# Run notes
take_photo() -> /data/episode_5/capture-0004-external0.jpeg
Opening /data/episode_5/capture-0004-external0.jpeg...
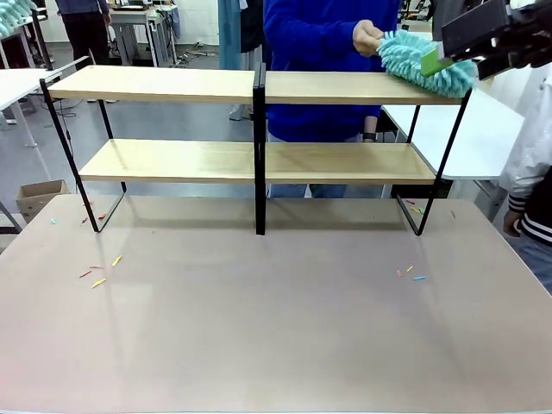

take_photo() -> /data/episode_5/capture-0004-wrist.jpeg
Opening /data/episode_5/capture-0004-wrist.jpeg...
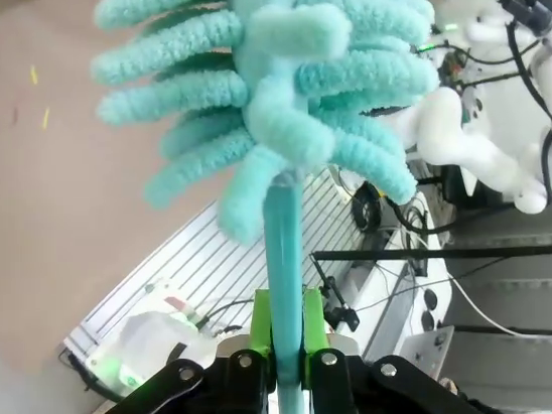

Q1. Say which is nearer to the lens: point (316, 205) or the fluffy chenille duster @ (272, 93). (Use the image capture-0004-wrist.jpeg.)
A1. fluffy chenille duster @ (272, 93)

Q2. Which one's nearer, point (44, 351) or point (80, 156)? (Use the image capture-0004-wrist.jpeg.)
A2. point (44, 351)

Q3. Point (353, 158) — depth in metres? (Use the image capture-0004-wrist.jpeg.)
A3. 0.084

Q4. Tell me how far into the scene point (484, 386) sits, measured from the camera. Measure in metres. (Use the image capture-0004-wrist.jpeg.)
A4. 2.121

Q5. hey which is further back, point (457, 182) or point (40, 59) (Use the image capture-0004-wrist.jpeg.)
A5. point (457, 182)

